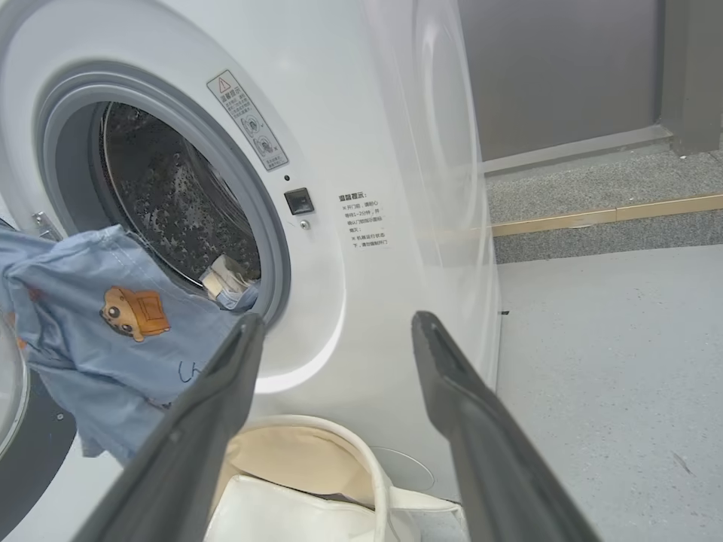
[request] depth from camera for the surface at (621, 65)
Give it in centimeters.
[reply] 93.3 cm, roughly.
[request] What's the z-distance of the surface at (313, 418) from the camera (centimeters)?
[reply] Roughly 46.7 cm.
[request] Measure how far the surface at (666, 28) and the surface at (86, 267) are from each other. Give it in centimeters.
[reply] Just about 122.6 cm.
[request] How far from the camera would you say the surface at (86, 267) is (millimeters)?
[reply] Maybe 239 mm.
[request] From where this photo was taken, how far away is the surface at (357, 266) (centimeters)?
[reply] It's about 32.0 cm away.
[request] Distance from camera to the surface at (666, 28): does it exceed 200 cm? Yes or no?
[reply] No.
